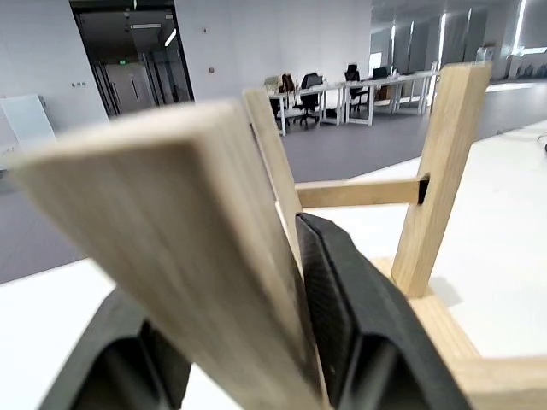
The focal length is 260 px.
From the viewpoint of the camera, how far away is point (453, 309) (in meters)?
0.237

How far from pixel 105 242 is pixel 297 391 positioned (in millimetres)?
58

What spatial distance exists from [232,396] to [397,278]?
0.231 meters

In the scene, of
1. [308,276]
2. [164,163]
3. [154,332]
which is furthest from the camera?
[308,276]

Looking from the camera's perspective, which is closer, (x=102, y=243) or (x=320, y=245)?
(x=102, y=243)

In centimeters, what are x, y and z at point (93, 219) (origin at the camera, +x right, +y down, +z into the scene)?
(-2.7, 0.0, 3.8)

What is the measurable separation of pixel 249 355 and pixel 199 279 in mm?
26

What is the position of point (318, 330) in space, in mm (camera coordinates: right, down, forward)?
(12, 30, 68)

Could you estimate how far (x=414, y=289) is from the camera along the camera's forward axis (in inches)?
9.44

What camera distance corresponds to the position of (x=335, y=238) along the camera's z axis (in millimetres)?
68

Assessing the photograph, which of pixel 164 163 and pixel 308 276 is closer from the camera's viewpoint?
pixel 164 163

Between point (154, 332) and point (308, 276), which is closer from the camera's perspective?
point (154, 332)

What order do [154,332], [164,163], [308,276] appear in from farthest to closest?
[308,276] → [154,332] → [164,163]

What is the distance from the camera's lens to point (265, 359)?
0.195 feet

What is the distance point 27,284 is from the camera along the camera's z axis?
31.9cm

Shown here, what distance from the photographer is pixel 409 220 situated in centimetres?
23.0

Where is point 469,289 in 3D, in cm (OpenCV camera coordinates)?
(19.5, 7.1, 25.7)

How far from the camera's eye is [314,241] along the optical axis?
0.236ft

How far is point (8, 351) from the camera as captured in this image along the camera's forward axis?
0.772 feet

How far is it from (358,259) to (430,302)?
22.8 cm

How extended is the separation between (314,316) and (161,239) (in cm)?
5.0

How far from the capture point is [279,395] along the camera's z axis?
67 mm

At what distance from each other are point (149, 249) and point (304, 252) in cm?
5.3
